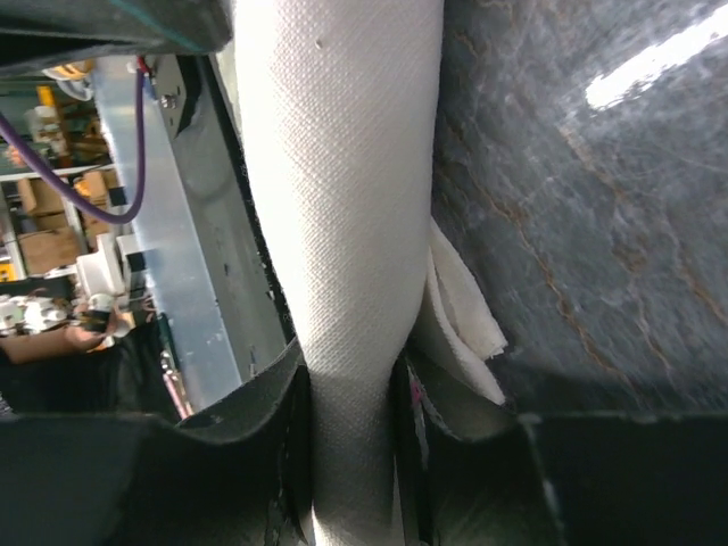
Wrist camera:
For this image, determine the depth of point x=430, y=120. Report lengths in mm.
Estimated at 101 mm.
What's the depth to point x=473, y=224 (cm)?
That's 11.3 cm.
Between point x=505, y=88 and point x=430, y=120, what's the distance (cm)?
roughly 1.7 cm
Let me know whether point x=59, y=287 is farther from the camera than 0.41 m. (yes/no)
Yes.
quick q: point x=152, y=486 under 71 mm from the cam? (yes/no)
Yes.
